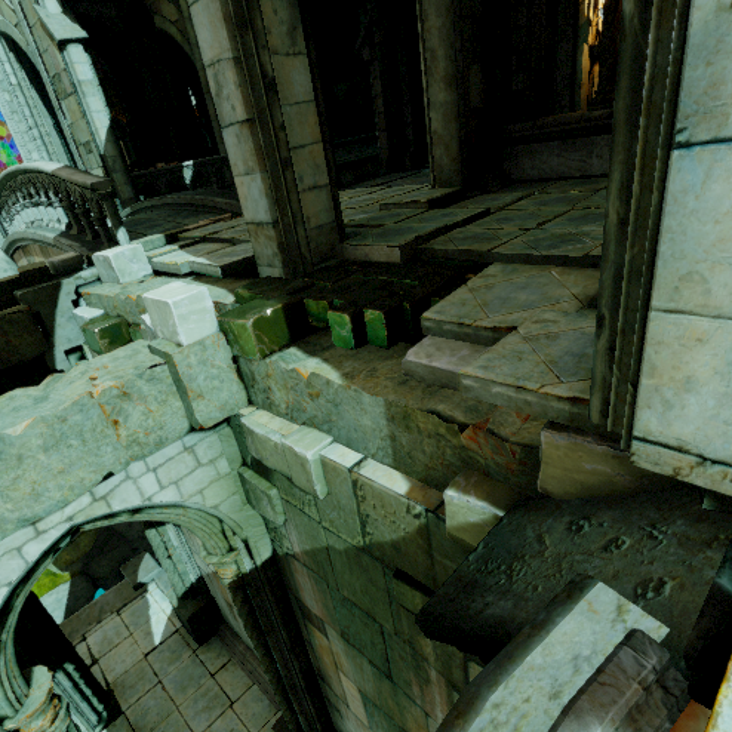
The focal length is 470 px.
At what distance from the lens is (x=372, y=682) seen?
199 inches

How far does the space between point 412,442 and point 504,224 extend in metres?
2.97

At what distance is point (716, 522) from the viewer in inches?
62.6

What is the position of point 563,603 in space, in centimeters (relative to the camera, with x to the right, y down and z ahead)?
(55, 67, 132)

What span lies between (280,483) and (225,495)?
0.76m

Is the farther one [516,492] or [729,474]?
[516,492]

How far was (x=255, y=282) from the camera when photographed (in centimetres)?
498

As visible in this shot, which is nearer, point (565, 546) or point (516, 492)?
point (565, 546)

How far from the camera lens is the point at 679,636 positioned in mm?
1254

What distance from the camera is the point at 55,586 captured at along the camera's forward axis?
15310 millimetres

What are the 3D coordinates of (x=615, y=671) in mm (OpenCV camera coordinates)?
(594, 734, 1131)

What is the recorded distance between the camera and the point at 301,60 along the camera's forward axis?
14.7 feet

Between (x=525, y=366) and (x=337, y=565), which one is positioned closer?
(x=525, y=366)

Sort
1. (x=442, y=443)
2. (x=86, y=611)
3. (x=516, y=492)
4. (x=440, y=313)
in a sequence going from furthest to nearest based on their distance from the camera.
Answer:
(x=86, y=611), (x=440, y=313), (x=442, y=443), (x=516, y=492)

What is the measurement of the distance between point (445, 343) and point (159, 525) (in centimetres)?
795

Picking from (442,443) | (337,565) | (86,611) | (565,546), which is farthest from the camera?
(86,611)

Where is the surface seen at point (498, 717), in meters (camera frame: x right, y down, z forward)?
(0.31, 0.82, 1.08)

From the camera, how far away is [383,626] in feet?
13.8

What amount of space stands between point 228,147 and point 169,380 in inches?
94.4

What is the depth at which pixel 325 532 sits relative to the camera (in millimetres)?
4213

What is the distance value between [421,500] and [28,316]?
6522 mm

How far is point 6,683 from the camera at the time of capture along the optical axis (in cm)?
381

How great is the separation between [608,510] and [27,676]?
17.5ft
